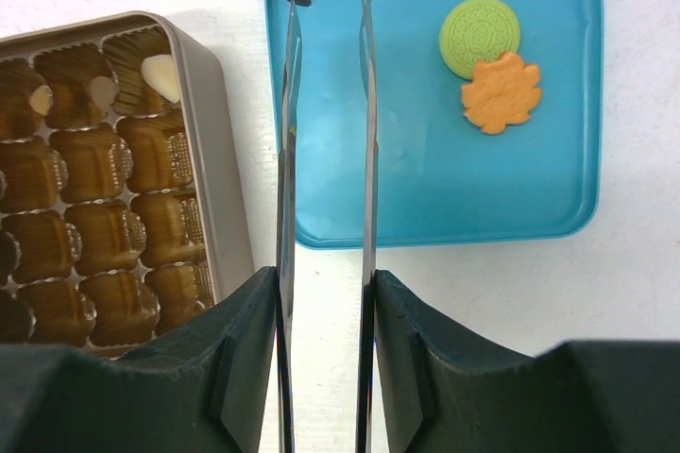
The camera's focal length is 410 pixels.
(1) Suppose I mirror this picture across its horizontal axis. Would the blue tray near 475,188 then appear on the left or right? Answer in JSON.
Solution: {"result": "right"}
(2) After mirroring the image left-to-right, on which side of the gripper, right or left, would the orange leaf cookie near 501,96 sit? Answer in JSON.
Solution: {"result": "left"}
(3) If the frame stays fixed, which way must the picture move to put the blue tray near 475,188 in the centre, right or left? Answer in JSON.
Solution: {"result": "left"}
(4) Is nudging the orange leaf cookie near 501,96 to the right in the camera frame the way to close the gap between it and the gripper? Answer in JSON.
Solution: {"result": "no"}
